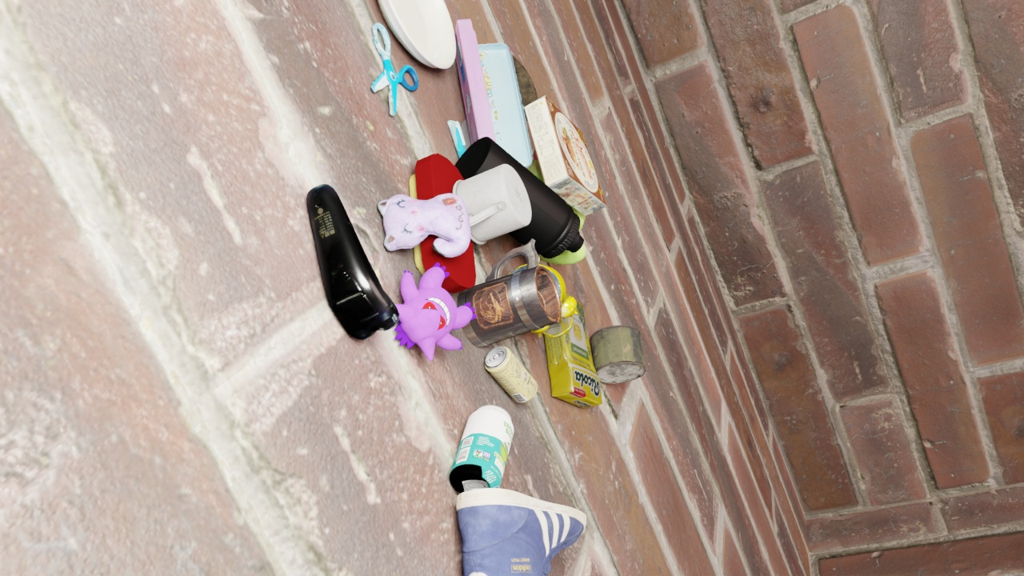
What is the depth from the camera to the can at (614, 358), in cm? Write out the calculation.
Edge pixels: (613, 326), (622, 383)
Actual size across the view ≈ 10.2 cm
Apparent size = √((622 - 613)² + (383 - 326)²) = 58 px
Focal length ≈ 730 px
Depth = focal length × actual size / apparent size = 730 × 10.2 / 58 = 128.4 cm
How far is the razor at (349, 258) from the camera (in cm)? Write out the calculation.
Edge pixels: (311, 188), (384, 330)
Actual size across the view ≈ 15.2 cm
Apparent size = √((384 - 311)² + (330 - 188)²) = 160 px
Depth = focal length × actual size / apparent size = 730 × 15.2 / 160 = 69.3 cm
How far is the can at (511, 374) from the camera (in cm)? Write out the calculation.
Edge pixels: (489, 350), (531, 399)
Actual size across the view ≈ 8.3 cm
Apparent size = √((531 - 489)² + (399 - 350)²) = 65 px
Depth = focal length × actual size / apparent size = 730 × 8.3 / 65 = 93.2 cm
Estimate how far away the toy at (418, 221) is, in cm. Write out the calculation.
Edge pixels: (382, 224), (470, 224)
Actual size across the view ≈ 9.7 cm
Apparent size = 470 - 382 = 88 px
Depth = focal length × actual size / apparent size = 730 × 9.7 / 88 = 80.5 cm
